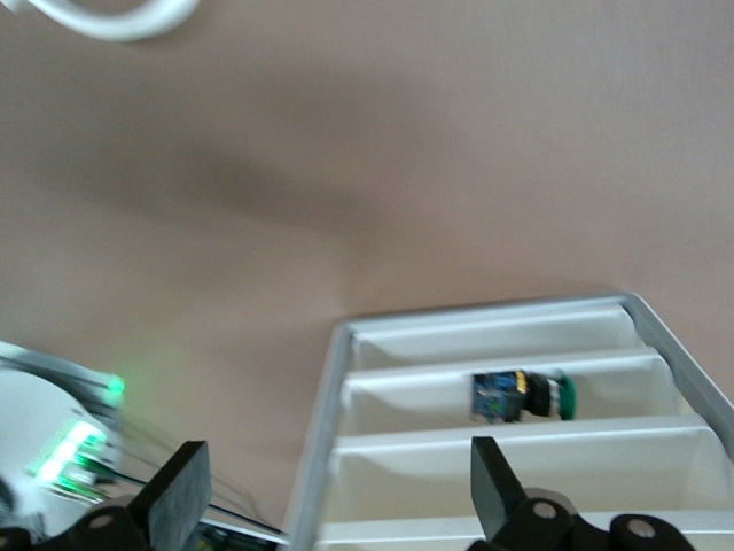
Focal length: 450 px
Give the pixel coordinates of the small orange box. I don't see a small orange box.
Compute the norm of the vector from the surface at x=224, y=443 to the surface at x=314, y=405. Roughly is fine. Reply in plain English. A straight line from the surface at x=224, y=443 to the surface at x=314, y=405 would be 6 inches long.
